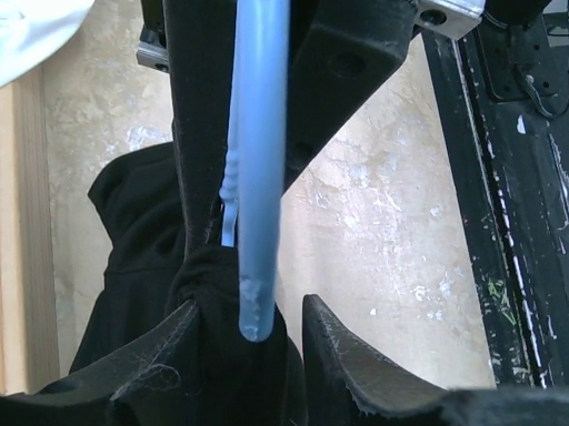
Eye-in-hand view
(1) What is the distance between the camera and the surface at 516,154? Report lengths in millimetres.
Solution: About 412 mm from the camera.
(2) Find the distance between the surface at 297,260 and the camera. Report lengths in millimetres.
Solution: 375 mm.
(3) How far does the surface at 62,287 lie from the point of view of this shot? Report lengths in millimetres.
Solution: Roughly 352 mm from the viewpoint.
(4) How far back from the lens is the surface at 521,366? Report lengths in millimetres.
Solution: The depth is 388 mm.
